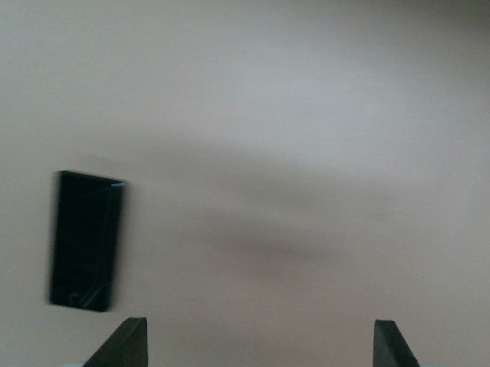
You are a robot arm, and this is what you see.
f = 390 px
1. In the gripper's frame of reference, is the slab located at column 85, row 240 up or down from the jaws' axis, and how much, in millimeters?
You'd move 26 mm down.
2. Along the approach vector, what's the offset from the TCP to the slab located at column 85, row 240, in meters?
0.261 m from the fingertips.
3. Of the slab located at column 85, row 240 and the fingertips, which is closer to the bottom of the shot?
The fingertips are nearer the bottom of the shot than the slab located at column 85, row 240.
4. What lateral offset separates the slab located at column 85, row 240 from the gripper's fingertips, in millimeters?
For the slab located at column 85, row 240: 215 mm left.
